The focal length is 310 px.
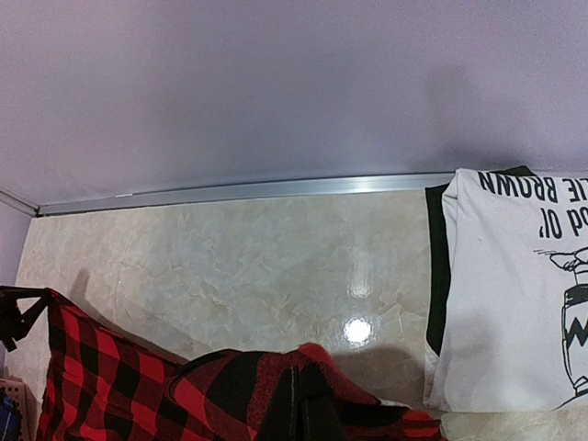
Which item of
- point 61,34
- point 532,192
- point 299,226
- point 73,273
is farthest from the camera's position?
point 73,273

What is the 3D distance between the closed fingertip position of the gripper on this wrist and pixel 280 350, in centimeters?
20.8

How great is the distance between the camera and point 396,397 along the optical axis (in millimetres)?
236

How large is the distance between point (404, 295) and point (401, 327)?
30 mm

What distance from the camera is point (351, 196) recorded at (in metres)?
0.324

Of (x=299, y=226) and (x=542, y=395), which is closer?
(x=542, y=395)

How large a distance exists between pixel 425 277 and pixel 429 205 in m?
0.070

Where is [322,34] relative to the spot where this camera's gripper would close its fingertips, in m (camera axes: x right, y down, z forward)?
(0.016, -0.171, 0.083)

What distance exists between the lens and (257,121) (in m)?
0.270

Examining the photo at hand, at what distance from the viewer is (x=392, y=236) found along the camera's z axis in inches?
11.53

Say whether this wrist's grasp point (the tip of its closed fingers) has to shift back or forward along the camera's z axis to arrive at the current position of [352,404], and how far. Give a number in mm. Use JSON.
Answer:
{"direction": "back", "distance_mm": 25}

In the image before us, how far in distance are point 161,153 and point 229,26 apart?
0.201 meters

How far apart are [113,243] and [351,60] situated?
1.370ft

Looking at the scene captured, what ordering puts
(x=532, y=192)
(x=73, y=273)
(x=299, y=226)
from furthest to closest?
1. (x=73, y=273)
2. (x=299, y=226)
3. (x=532, y=192)

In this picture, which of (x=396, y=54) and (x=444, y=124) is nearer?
(x=396, y=54)

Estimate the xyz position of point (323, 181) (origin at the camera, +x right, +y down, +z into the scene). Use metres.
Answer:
(0.031, -0.042, 0.343)

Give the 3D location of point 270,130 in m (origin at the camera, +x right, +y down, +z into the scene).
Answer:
(-0.023, -0.082, 0.279)

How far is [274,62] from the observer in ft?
0.665

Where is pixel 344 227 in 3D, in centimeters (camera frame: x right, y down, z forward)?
(5.0, 0.8, 31.4)

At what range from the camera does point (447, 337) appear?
0.700 ft

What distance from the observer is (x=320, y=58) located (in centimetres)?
19.6

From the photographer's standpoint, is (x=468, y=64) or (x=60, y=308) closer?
(x=468, y=64)

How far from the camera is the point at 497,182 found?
0.242m

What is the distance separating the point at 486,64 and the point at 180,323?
0.386 m

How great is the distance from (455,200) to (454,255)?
0.183 ft

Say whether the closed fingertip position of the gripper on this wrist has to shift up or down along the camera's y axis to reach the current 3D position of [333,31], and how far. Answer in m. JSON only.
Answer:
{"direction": "up", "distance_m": 0.171}

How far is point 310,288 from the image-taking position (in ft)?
0.989
